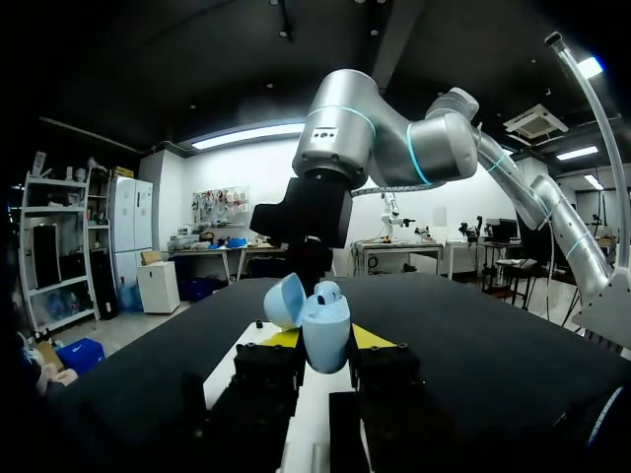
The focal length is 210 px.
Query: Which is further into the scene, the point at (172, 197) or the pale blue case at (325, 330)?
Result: It would be the point at (172, 197).
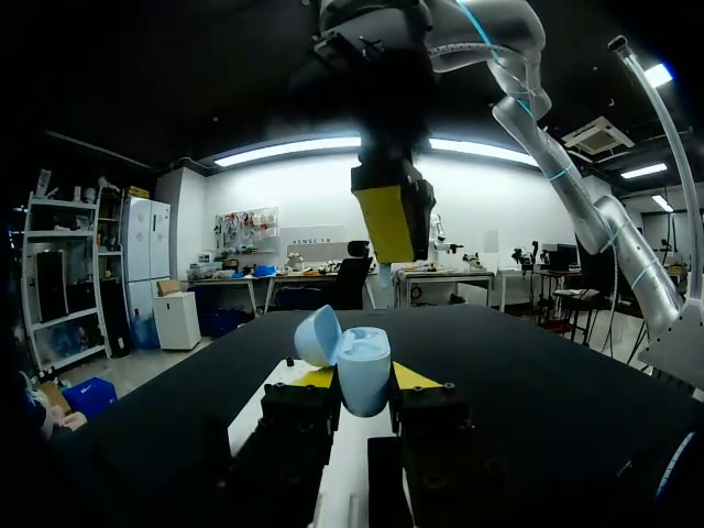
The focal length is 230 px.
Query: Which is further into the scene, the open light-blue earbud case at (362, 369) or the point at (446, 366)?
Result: It would be the point at (446, 366).
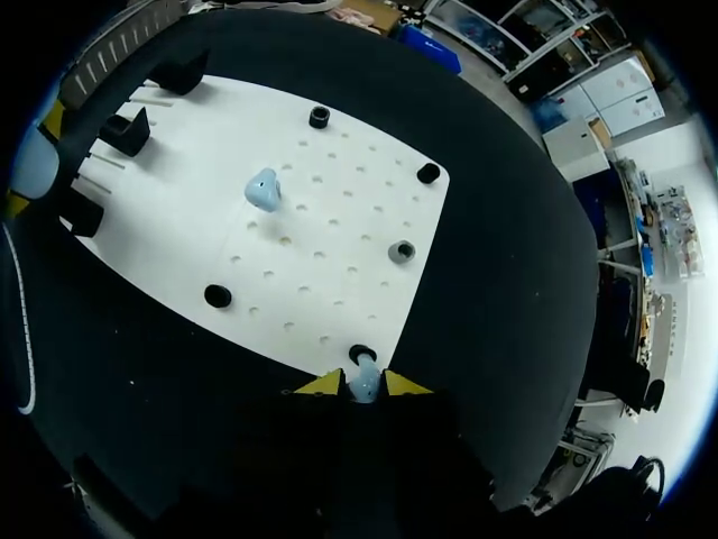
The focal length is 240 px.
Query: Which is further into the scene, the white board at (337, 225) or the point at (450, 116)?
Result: It would be the point at (450, 116).
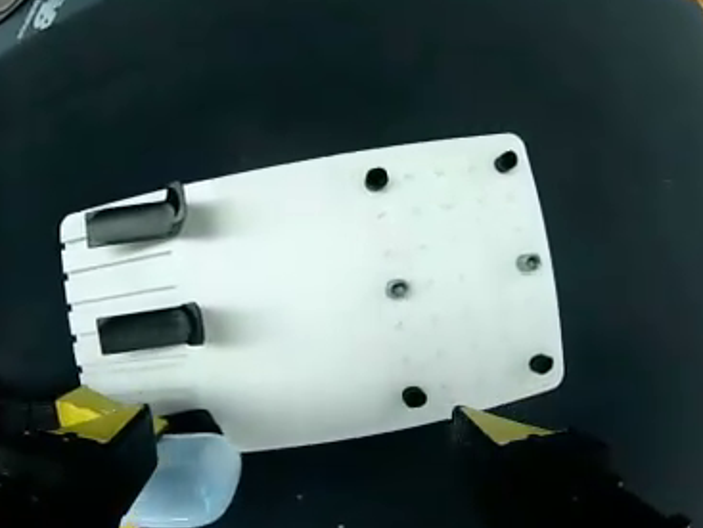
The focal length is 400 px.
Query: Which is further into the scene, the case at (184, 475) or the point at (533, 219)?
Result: It would be the point at (533, 219).
